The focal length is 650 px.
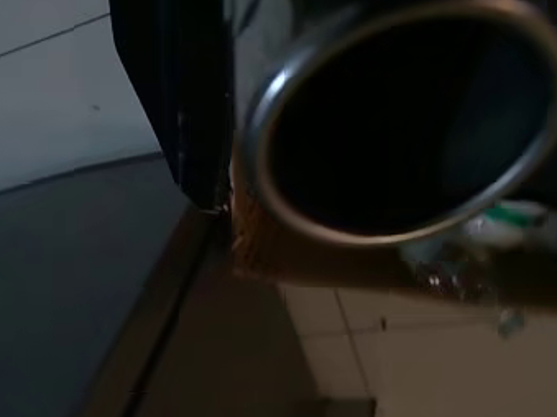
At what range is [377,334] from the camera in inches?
34.26

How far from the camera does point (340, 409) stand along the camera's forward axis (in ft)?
3.13

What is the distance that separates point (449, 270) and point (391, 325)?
0.848ft

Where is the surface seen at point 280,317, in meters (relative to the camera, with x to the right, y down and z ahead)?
(0.001, 0.142, 0.844)

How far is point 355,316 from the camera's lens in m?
0.86

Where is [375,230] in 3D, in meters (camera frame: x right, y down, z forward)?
(0.011, 0.003, 0.075)

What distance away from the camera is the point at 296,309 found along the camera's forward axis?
0.87 m

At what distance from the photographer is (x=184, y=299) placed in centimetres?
62.3

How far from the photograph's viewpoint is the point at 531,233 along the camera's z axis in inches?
24.43

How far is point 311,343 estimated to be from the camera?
2.939 ft

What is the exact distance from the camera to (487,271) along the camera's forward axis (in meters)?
0.63

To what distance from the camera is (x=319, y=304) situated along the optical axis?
33.84 inches

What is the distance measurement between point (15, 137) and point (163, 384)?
1.417ft

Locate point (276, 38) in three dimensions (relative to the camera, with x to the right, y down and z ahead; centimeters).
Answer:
(0.0, -1.7, 6.9)
